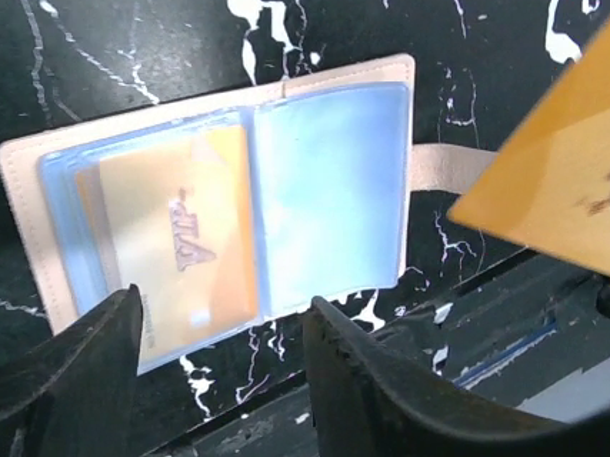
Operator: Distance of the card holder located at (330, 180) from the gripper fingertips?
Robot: About 9.4 cm.
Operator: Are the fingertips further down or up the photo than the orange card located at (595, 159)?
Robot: Down.
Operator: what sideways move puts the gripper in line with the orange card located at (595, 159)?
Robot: Right: 7.8 cm.
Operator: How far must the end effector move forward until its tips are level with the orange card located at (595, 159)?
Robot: About 0.5 cm.
